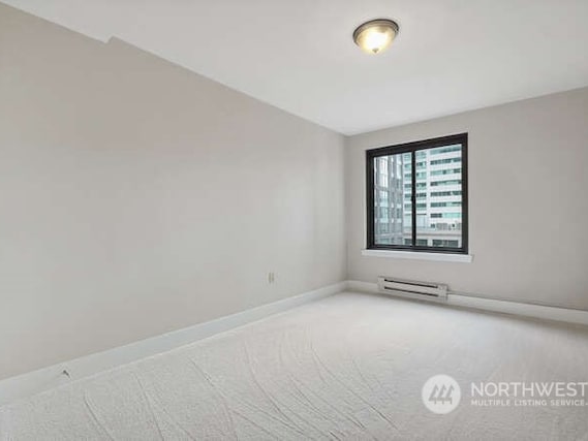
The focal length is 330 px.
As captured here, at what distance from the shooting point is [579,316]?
3.48 metres

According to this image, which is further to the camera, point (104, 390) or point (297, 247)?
point (297, 247)

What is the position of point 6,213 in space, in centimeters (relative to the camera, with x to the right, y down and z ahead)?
(-178, -5, 199)

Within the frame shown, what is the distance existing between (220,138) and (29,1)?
1.65m

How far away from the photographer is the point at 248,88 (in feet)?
11.1

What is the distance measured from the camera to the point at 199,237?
3.07 metres

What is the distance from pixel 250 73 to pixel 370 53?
1085mm

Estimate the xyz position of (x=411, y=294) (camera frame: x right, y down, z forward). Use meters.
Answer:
(1.59, 1.01, 4.49)

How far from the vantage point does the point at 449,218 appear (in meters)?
4.41

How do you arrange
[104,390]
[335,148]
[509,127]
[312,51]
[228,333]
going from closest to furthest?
1. [104,390]
2. [312,51]
3. [228,333]
4. [509,127]
5. [335,148]

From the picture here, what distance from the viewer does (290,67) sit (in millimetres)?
2924

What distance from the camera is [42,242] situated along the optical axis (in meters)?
2.13

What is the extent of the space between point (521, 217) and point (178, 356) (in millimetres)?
3854

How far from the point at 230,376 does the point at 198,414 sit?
46cm

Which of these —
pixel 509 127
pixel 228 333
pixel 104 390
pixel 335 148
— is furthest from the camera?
pixel 335 148

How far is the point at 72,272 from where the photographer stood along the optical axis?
7.43 feet

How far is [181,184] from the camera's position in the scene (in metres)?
2.93

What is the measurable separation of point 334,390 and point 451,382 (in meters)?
0.81

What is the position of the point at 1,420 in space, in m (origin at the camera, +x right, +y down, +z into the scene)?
(-1.64, 1.12, 1.80)

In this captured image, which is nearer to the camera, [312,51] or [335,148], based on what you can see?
[312,51]

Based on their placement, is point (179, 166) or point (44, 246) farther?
point (179, 166)

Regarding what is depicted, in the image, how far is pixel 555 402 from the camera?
201 cm

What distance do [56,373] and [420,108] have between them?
4334mm
